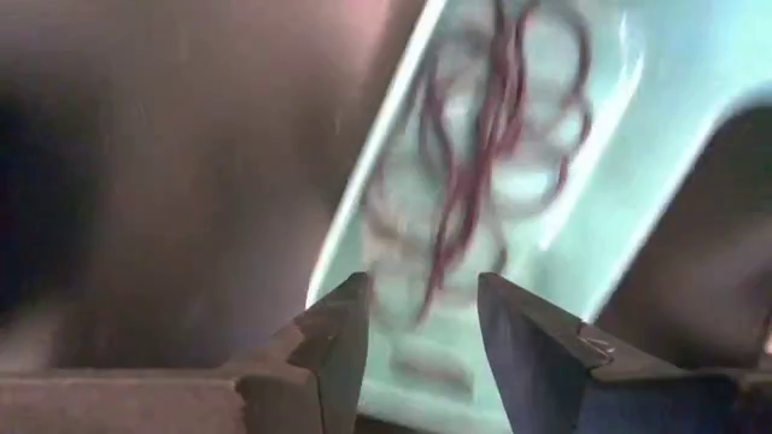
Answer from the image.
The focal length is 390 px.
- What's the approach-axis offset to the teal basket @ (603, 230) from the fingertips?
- 0.056 meters
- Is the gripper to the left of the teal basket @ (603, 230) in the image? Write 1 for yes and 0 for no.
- 1
